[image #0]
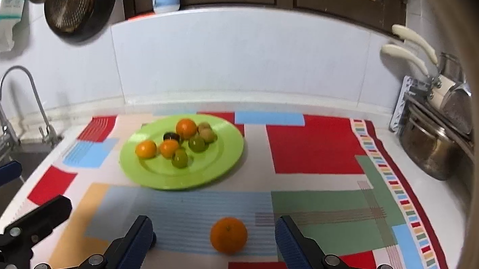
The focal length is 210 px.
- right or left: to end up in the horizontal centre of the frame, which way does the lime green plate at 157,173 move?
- right
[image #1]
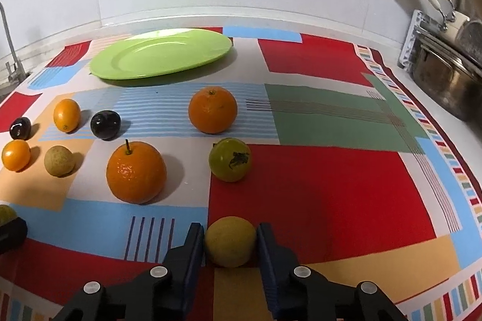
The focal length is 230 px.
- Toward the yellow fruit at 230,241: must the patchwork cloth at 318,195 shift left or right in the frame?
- left
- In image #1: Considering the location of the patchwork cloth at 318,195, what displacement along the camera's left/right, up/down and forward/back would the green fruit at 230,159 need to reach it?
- 6.4 cm right, then 2.5 cm down, then 1.0 cm forward
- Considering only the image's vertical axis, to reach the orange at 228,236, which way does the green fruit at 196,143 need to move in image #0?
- down
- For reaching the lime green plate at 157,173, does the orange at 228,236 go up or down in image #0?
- up
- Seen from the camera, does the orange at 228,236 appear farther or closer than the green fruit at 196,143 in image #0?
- closer
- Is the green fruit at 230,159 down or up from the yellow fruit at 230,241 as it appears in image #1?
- up
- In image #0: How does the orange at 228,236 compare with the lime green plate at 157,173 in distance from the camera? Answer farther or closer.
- closer
